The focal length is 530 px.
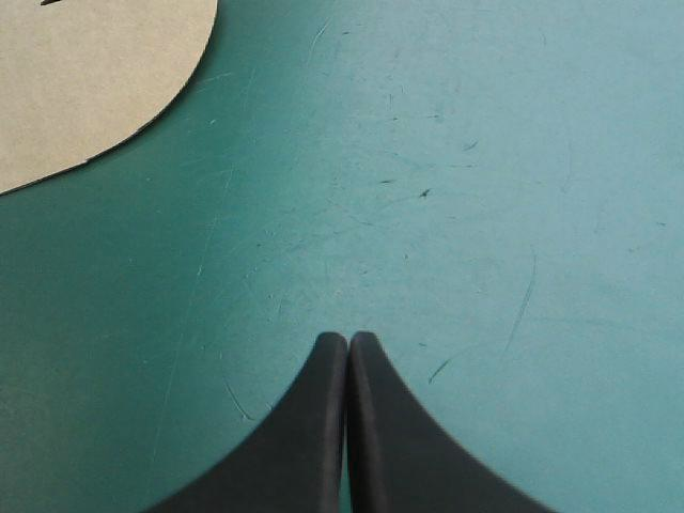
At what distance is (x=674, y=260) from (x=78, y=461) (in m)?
0.257

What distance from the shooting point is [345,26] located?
0.919ft

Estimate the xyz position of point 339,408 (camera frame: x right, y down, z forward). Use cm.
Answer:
(0.0, 3.0, 8.9)

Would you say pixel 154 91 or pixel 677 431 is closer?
pixel 677 431

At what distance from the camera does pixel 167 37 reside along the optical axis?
0.281m

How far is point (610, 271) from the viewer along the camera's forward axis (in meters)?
0.226

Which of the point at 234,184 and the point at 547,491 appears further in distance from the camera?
the point at 234,184

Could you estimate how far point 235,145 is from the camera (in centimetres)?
25.6

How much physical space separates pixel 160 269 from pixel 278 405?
6.50 inches

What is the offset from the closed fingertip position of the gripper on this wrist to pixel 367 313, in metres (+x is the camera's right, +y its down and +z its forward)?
(0.010, 0.003, 0.102)

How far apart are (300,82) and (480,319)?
0.474 feet

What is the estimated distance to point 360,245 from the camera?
0.771 feet

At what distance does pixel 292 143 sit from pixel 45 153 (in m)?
0.120

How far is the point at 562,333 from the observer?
217mm

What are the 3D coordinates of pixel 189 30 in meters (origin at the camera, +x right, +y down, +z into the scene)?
(-0.080, -0.107, 0.282)

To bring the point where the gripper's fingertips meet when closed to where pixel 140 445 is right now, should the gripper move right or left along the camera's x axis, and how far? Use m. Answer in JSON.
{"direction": "left", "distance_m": 0.080}

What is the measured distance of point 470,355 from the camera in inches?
8.51

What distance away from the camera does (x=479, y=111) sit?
25.7cm

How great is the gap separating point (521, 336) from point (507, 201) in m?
0.061

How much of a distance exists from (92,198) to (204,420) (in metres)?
0.117

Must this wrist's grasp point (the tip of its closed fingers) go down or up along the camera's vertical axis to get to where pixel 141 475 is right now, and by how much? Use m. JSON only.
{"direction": "down", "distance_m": 0.062}

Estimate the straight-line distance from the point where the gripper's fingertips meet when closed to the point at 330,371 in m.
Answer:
0.025

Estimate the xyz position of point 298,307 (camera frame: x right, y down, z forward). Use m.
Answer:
(-0.018, 0.033, 0.226)

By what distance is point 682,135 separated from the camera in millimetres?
247
